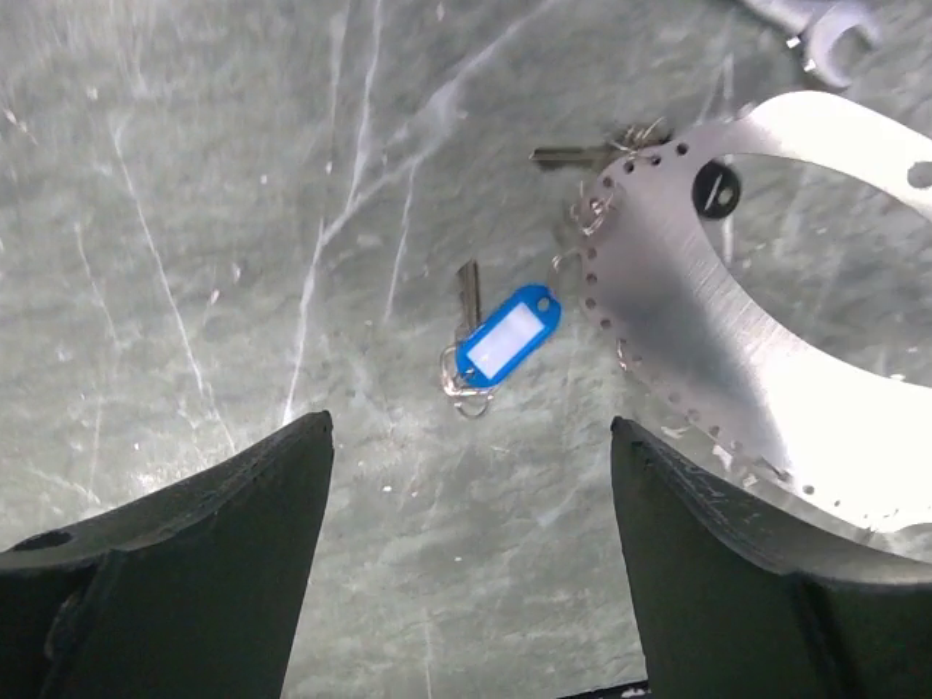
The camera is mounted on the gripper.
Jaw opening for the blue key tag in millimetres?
21
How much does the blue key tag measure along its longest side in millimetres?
48
